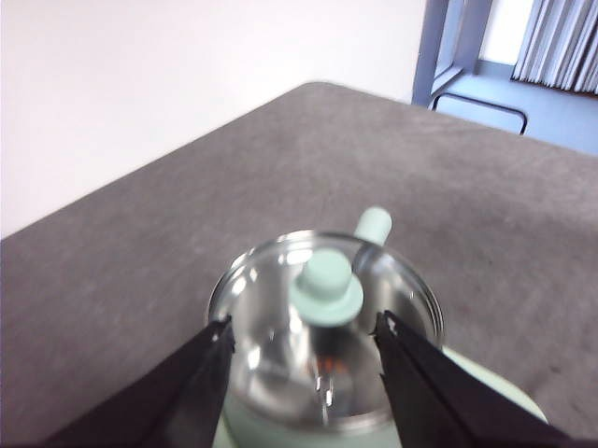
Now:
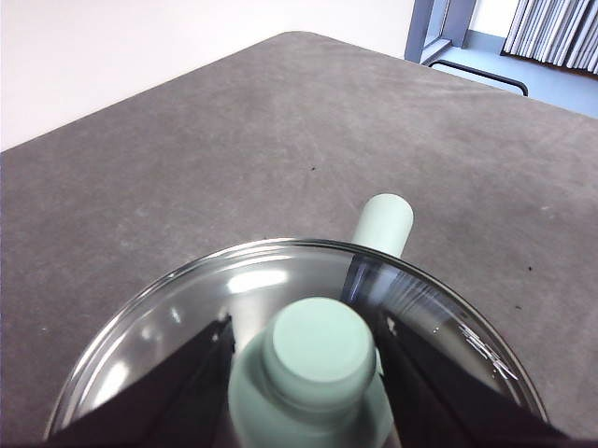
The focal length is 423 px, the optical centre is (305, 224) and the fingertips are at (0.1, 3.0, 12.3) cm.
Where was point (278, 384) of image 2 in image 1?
[310, 282]
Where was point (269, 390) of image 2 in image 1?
[306, 288]
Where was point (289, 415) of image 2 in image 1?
[314, 297]
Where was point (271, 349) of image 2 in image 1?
[307, 269]
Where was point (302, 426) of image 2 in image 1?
[320, 301]
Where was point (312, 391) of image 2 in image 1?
[324, 284]
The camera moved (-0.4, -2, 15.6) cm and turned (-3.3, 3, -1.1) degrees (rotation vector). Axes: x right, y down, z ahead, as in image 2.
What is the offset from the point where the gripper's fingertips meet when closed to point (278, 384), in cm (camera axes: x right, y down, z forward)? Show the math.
In image 1: (310, 282)
Lens distortion: small
Corrected for the turn = (310, 282) rotated by (3.3, -3, 1.1) degrees = (287, 257)
Parallax in y = 257 - 384 = -127 px
Pixels from centre = 257 - 224 = 33 px
Depth = (focal length · move down - pixels from centre · move ahead) / parallax = (423 · (-2) - 33 · 15.6) / (-127) = (-846 - 514.8) / (-127) = -1360.8 / (-127) = 10.7 cm
Right of the camera = (x - centre x) · depth / focal length = (278 - 305) · 10.7 / 423 = -0.7 cm
Down from the camera = (y - centre y) · depth / focal length = (384 - 224) · 10.7 / 423 = 4.0 cm
From the fingertips = (right, down, depth) - fingertips = (-0.7, 4.0, 10.7) - (0.1, 3.0, 12.3) = (-0.8, 1.0, -1.6) cm
Between the fingers? yes
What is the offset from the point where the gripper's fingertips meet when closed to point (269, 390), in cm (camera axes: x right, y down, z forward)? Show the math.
In image 1: (306, 288)
Lens distortion: small
Corrected for the turn = (306, 288) rotated by (3.3, -3, 1.1) degrees = (283, 263)
Parallax in y = 263 - 390 = -127 px
Pixels from centre = 263 - 224 = 39 px
Depth = (focal length · move down - pixels from centre · move ahead) / parallax = (423 · (-2) - 39 · 15.6) / (-127) = (-846 - 608.4) / (-127) = -1454.4 / (-127) = 11.5 cm
Right of the camera = (x - centre x) · depth / focal length = (269 - 305) · 11.5 / 423 = -1.0 cm
Down from the camera = (y - centre y) · depth / focal length = (390 - 224) · 11.5 / 423 = 4.5 cm
From the fingertips = (right, down, depth) - fingertips = (-1.0, 4.5, 11.5) - (0.1, 3.0, 12.3) = (-1.1, 1.5, -0.8) cm
Between the fingers? maybe
